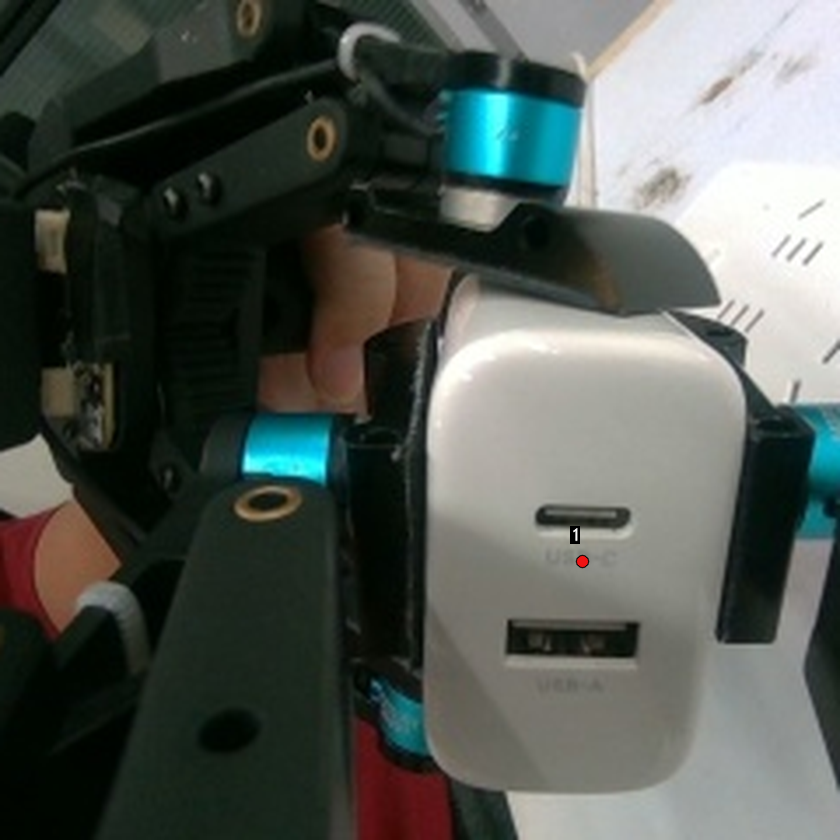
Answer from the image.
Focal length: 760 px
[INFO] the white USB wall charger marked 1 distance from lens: 8.5 cm
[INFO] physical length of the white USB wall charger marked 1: 5.8 cm
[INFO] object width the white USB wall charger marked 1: 3.4 cm
